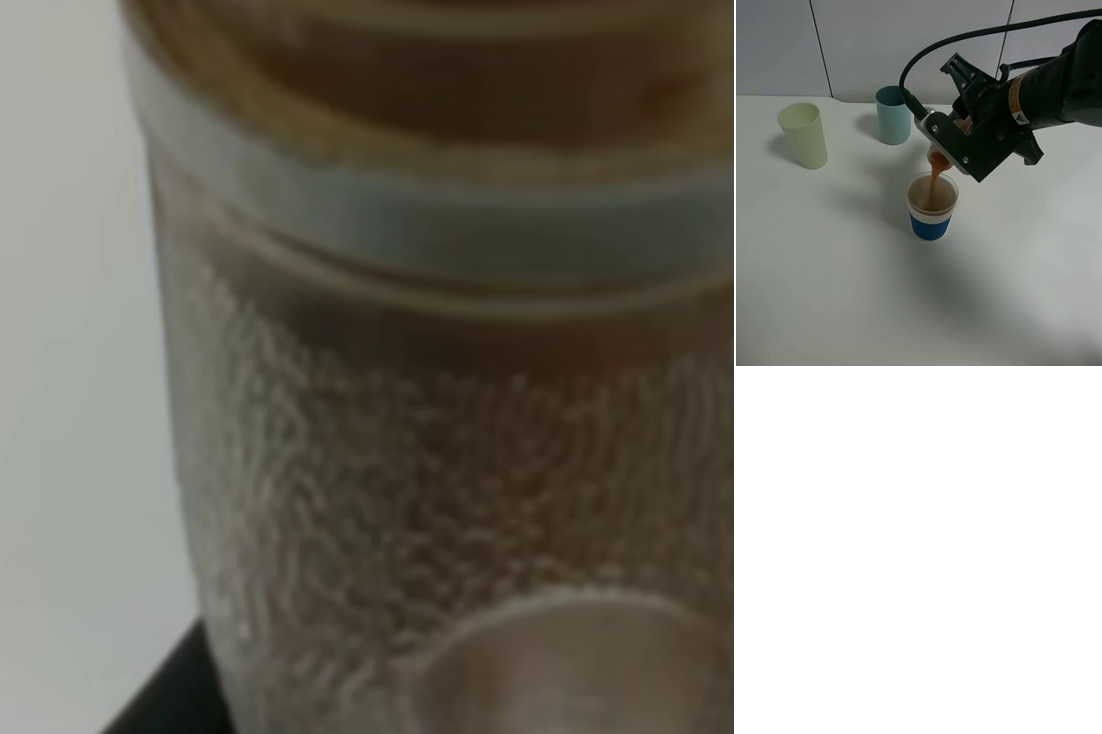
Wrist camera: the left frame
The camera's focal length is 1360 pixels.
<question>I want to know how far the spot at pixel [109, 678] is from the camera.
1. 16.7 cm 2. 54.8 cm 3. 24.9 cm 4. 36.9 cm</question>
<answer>4</answer>
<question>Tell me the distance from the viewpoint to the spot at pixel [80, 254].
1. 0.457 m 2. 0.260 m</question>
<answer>2</answer>
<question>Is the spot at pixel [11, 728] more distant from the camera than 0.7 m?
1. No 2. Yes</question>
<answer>1</answer>
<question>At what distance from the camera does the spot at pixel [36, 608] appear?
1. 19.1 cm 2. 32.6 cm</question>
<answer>2</answer>
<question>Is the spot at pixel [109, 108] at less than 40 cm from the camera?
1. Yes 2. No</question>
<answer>1</answer>
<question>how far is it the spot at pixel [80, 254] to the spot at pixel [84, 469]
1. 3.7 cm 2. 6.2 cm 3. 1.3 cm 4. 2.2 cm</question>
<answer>2</answer>
